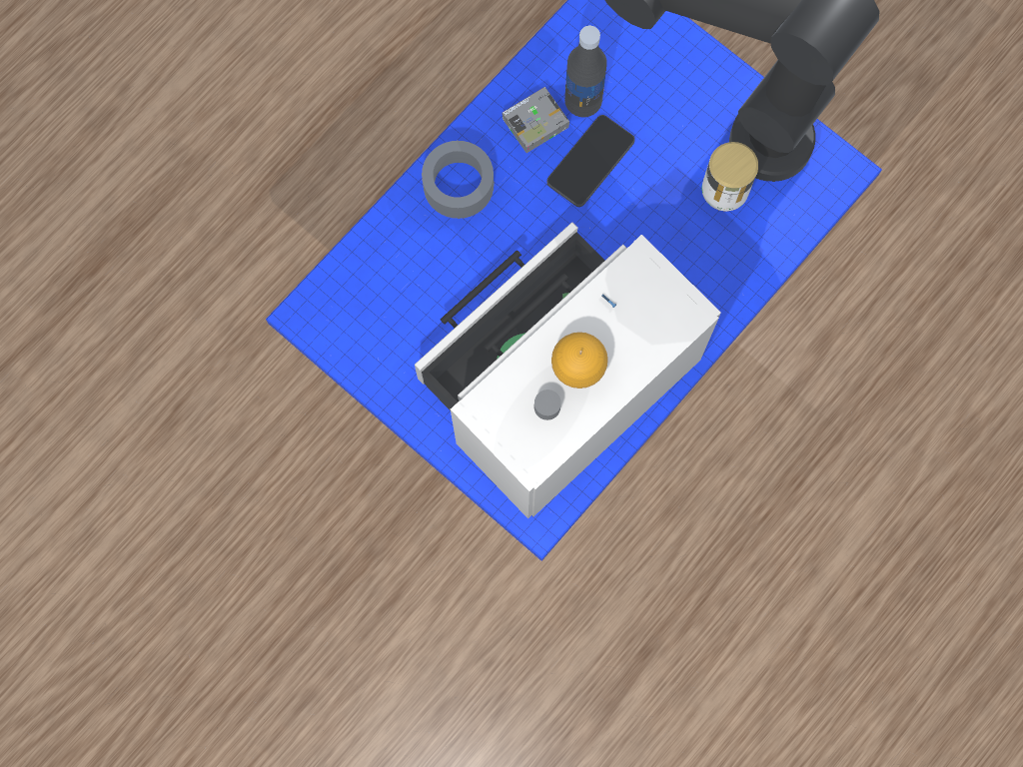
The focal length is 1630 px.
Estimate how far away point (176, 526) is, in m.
3.249
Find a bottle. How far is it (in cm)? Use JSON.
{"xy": [585, 74], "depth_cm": 244.0}
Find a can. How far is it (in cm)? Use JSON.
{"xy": [729, 176], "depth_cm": 244.4}
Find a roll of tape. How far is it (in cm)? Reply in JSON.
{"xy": [447, 158], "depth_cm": 253.9}
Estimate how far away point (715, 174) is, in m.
2.445
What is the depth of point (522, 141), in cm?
254.8
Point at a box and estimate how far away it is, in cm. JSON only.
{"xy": [535, 120], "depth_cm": 255.6}
